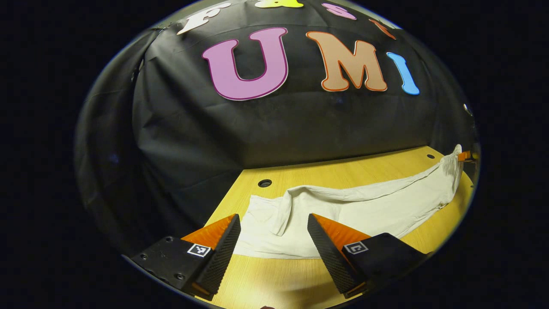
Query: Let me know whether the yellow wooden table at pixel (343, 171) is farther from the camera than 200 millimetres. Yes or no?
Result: yes
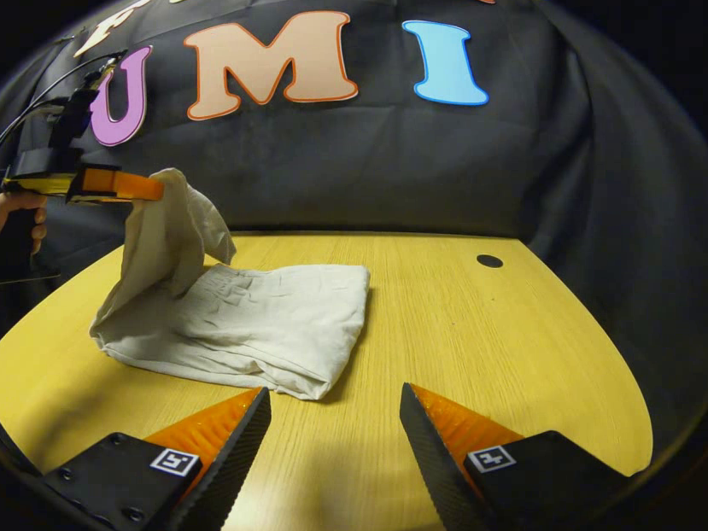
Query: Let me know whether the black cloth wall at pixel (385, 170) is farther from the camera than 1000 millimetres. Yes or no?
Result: no
